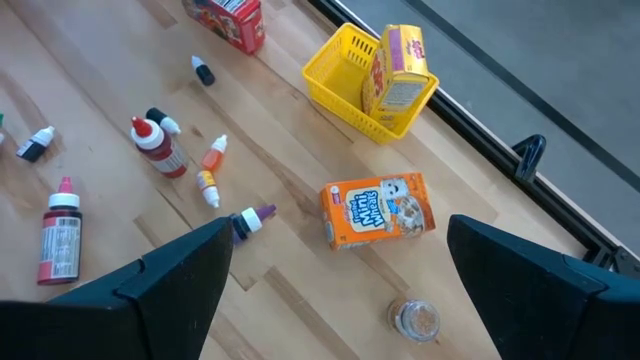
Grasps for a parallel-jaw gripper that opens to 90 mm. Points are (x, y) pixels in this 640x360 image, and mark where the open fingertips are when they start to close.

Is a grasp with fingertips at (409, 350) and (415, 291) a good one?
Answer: Yes

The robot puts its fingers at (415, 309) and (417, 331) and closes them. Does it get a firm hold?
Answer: No

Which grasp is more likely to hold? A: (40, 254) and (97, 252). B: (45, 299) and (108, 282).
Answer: A

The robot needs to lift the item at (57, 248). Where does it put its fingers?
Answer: [[38, 232], [101, 231]]

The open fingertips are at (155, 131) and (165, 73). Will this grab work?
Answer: No

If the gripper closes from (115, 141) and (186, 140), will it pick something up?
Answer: Yes

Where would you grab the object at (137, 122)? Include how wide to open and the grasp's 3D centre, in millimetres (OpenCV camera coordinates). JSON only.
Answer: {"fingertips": [[130, 156], [174, 126]], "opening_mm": 54, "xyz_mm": [-172, -37, 337]}

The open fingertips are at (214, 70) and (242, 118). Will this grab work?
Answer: No

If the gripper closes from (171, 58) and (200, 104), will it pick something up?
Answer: No

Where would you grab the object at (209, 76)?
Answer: [[190, 78], [215, 67]]

